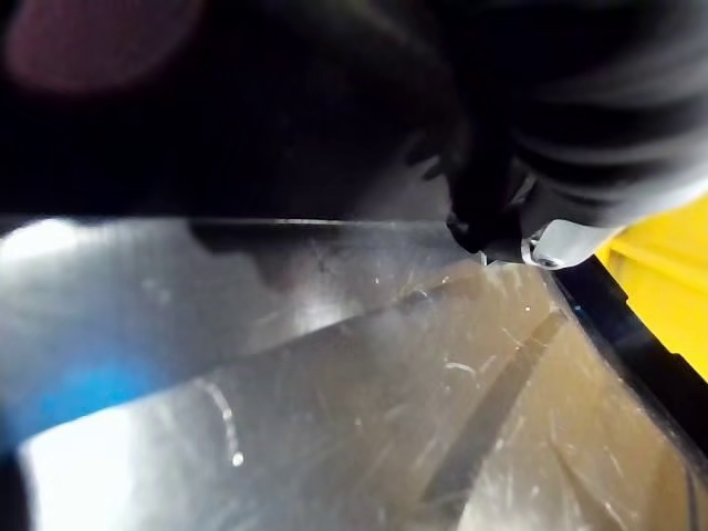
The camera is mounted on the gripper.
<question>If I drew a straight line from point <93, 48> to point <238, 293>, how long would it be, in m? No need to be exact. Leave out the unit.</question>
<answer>0.06</answer>
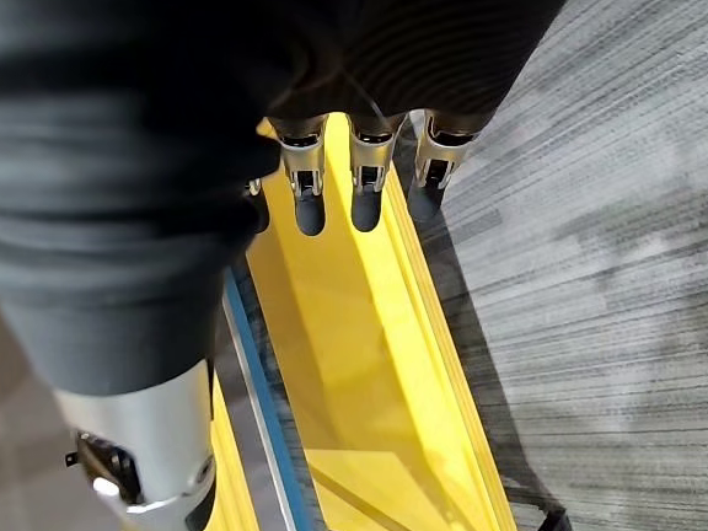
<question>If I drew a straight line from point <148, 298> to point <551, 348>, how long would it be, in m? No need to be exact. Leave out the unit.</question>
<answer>0.68</answer>
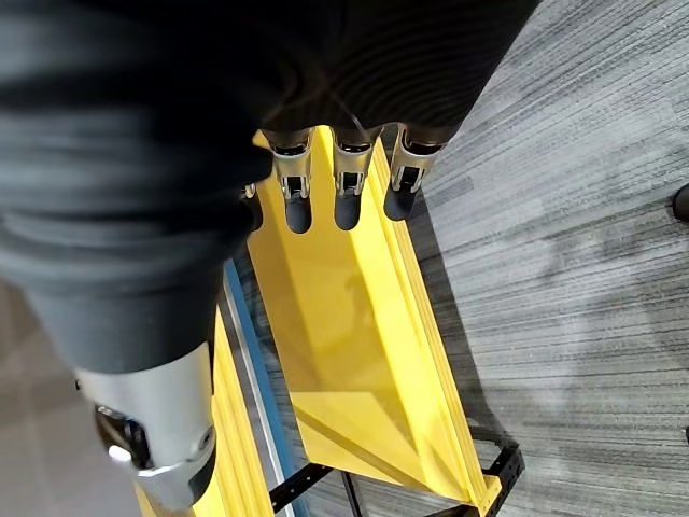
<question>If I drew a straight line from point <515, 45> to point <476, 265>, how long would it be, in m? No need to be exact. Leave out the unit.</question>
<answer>0.36</answer>
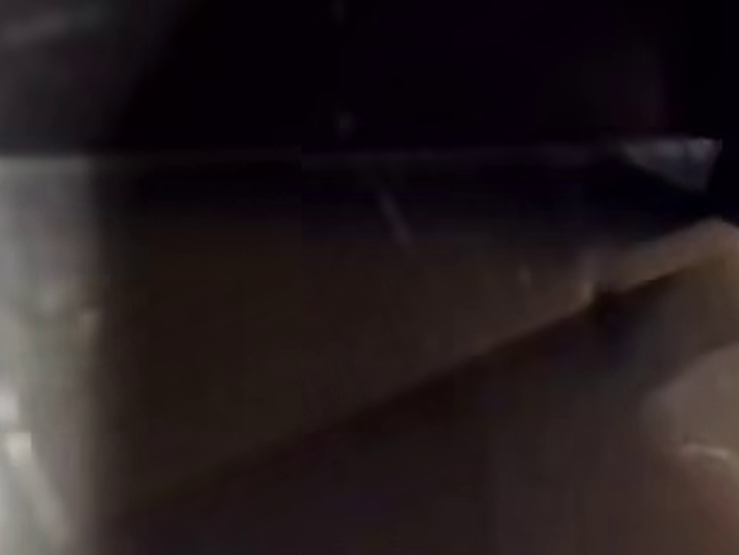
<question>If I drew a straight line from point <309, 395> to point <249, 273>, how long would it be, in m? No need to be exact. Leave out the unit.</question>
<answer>0.01</answer>
